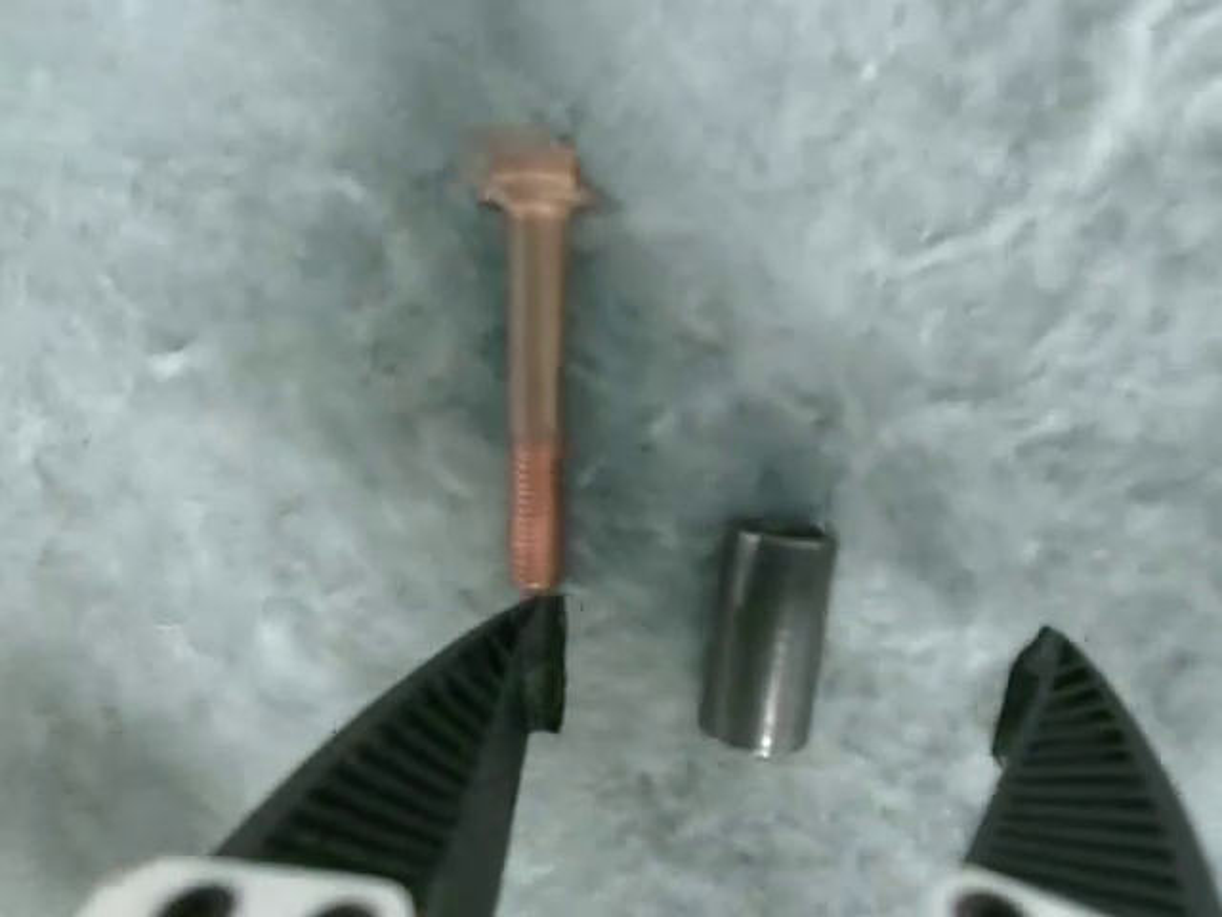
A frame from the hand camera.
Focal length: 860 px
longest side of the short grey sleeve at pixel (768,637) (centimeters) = 3.4
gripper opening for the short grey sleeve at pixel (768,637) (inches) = 0.7
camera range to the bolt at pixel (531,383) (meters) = 0.137
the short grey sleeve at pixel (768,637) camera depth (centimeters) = 12.7
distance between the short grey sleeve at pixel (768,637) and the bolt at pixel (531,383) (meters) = 0.054
